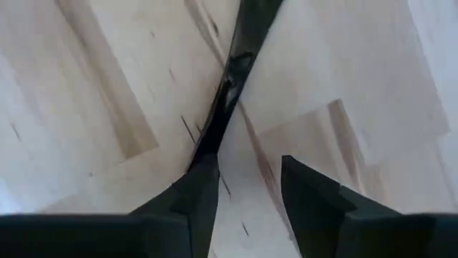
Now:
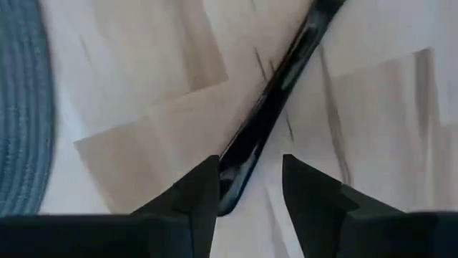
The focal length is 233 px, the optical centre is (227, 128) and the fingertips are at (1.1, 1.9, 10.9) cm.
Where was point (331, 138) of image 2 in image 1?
[267, 188]
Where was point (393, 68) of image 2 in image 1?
[310, 120]
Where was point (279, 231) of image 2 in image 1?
out of view
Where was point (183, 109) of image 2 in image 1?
[119, 178]
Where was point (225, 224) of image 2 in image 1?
out of view
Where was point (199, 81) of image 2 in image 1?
[131, 150]
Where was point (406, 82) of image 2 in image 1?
[326, 131]
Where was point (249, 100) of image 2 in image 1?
[182, 159]
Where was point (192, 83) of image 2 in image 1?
[125, 152]
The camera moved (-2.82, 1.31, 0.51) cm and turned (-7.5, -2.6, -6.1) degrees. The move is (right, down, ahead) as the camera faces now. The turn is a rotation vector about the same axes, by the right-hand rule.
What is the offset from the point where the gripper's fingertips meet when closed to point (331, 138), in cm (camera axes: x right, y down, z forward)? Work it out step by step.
In image 1: (267, 188)
Lens distortion: small
With the camera's turn undone = (267, 188) rotated by (7.5, 2.6, 6.1) degrees = (272, 161)
Shift in x = 272 − 331 = -59 px
Pixels from centre = 272 − 227 = 45 px
Depth = (focal length × move right − pixels from centre × move ahead) / shift = (233 × (-2.82) − 45 × 0.51) / (-59) = (-657.06 − 22.95) / (-59) = -680.01 / (-59) = 11.5 cm
Right of the camera = (x − centre x) × depth / focal length = (331 − 227) × 11.5 / 233 = 5.1 cm
Down from the camera = (y − centre y) × depth / focal length = (138 − 128) × 11.5 / 233 = 0.5 cm
Offset = (right, down, depth) − fingertips = (5.1, 0.5, 11.5) − (1.1, 1.9, 10.9) = (4.0, -1.4, 0.6) cm
Would closing now pinch that exact spot? maybe
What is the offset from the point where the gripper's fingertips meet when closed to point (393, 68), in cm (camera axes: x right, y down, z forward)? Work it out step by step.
In image 1: (310, 120)
Lens distortion: small
With the camera's turn undone = (310, 120) rotated by (7.5, 2.6, 6.1) degrees = (325, 99)
Shift in x = 325 − 393 = -68 px
Pixels from centre = 325 − 227 = 98 px
Depth = (focal length × move right − pixels from centre × move ahead) / shift = (233 × (-2.82) − 98 × 0.51) / (-68) = (-657.06 − 49.98) / (-68) = -707.04 / (-68) = 10.4 cm
Right of the camera = (x − centre x) × depth / focal length = (393 − 227) × 10.4 / 233 = 7.4 cm
Down from the camera = (y − centre y) × depth / focal length = (68 − 128) × 10.4 / 233 = -2.7 cm
Offset = (right, down, depth) − fingertips = (7.4, -2.7, 10.4) − (1.1, 1.9, 10.9) = (6.3, -4.6, -0.5) cm
Would closing now pinch that exact spot? no
